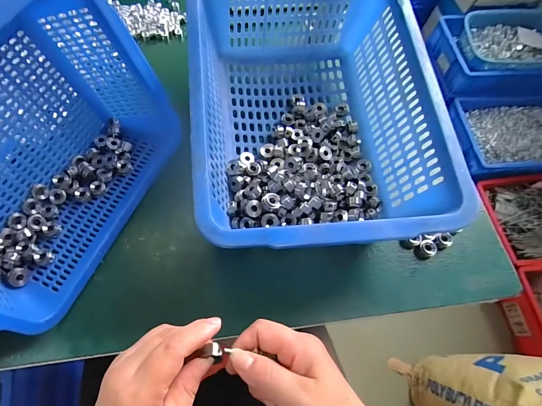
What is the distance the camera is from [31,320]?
0.301 meters

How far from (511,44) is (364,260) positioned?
149.4 cm

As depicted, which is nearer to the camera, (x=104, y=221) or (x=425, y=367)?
(x=104, y=221)

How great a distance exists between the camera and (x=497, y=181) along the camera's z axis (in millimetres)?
1360

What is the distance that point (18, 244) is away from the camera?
1.113 ft

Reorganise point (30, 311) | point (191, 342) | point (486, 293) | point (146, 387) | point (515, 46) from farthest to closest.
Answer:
point (515, 46)
point (486, 293)
point (30, 311)
point (191, 342)
point (146, 387)

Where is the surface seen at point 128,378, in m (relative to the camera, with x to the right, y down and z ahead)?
(-0.101, 0.124, 0.217)

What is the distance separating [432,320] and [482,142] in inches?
28.43

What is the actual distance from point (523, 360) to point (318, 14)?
942mm

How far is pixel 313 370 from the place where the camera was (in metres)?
0.246

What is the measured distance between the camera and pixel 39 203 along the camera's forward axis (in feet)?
1.210

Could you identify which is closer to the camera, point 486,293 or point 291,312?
point 291,312

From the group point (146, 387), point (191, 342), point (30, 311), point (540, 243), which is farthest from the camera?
point (540, 243)

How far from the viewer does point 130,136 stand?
43.8cm

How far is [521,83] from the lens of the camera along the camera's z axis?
1.419 metres

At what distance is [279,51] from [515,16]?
4.831 ft

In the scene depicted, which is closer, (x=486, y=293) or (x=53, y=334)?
(x=53, y=334)

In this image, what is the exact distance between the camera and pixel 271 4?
449 millimetres

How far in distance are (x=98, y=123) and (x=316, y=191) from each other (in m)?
0.308

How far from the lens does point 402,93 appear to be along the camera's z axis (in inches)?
16.37

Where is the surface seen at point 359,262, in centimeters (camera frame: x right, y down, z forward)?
(10.5, 7.3, 41.0)

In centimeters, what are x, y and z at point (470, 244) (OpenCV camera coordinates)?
(24.3, 5.3, 43.4)

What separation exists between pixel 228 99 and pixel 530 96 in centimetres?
154.2
